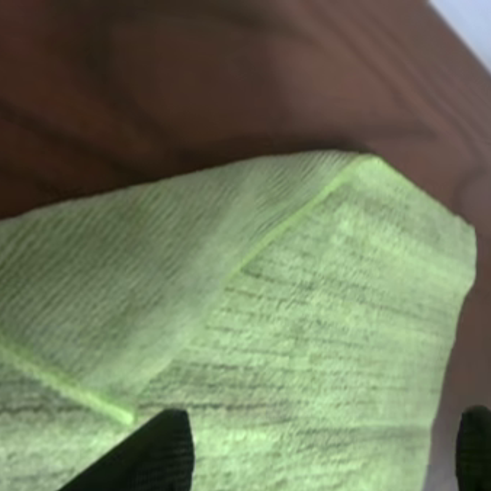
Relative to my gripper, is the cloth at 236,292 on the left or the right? Left
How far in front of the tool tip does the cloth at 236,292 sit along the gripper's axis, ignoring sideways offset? 9.4 centimetres
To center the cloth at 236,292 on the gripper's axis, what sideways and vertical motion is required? Left by 3.2 centimetres, then down by 2.2 centimetres
